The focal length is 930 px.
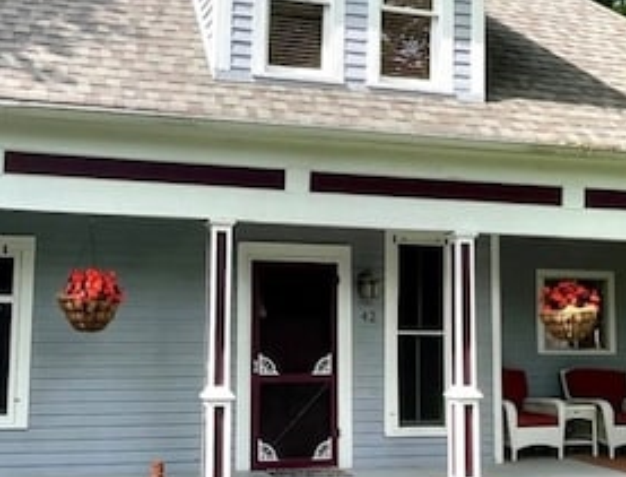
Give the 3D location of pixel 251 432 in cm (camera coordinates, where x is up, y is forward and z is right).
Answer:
(-186, 899, -59)

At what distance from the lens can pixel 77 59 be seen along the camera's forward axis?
303 inches

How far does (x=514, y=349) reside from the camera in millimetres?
10496

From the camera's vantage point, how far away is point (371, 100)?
8358 millimetres

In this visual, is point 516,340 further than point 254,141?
Yes

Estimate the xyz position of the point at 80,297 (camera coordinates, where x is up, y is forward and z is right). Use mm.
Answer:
(-453, 7130, -1804)

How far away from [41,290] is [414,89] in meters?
3.91

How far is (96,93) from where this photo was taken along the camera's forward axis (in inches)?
288

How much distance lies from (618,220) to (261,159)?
3.42 metres

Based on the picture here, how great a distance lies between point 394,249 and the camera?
31.3ft

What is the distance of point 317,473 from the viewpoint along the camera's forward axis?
29.3 ft

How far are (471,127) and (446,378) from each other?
2.37 metres

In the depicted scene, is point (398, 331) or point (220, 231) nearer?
point (220, 231)

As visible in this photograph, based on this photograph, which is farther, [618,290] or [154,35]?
[618,290]

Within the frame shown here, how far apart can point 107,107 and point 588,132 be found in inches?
173

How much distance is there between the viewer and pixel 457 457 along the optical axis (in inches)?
313

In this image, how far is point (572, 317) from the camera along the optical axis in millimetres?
8346

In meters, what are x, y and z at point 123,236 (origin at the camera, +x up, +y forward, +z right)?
(0.02, 8.76, -1.81)

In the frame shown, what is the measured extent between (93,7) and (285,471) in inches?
186

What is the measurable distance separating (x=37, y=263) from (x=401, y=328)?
367cm

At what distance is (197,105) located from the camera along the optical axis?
24.9 ft
